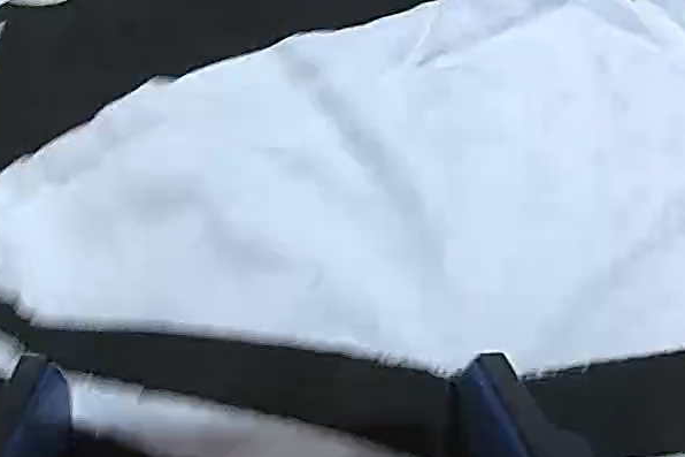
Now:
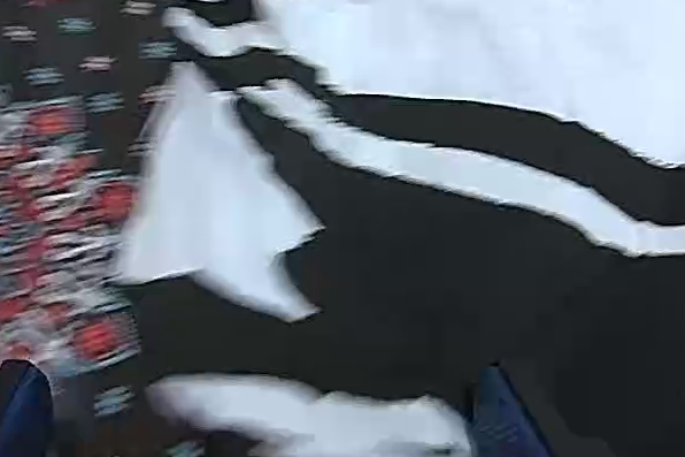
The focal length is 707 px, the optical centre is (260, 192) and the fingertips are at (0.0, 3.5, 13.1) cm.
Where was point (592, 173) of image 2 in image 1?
[348, 409]
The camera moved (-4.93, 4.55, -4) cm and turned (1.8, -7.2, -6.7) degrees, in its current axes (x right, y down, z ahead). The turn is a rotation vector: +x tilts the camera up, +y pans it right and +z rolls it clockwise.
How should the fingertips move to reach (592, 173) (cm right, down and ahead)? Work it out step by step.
Match in image 1: (348, 409)
Lens distortion: significant, but it mostly cancels in the depth
Without the rotation = (348, 409) rotated by (-1.8, 7.2, 6.7) degrees = (413, 453)
Shift in y = 453 - 173 = 280 px
Pixels from centre = 453 - 192 = 261 px
Depth = (focal length * move down - pixels from centre * move ahead) / shift = (707 * 4.55 - 261 * (-4)) / 280 = (3216.85 - (-1044)) / 280 = 4260.85 / 280 = 15.2 cm
Right of the camera ≈ 7.7 cm
Down from the camera ≈ -0.4 cm
From the fingertips = (right, down, depth) - fingertips = (7.7, -0.4, 15.2) - (0.0, 3.5, 13.1) = (7.7, -3.9, 2.1) cm
Between the fingers? no
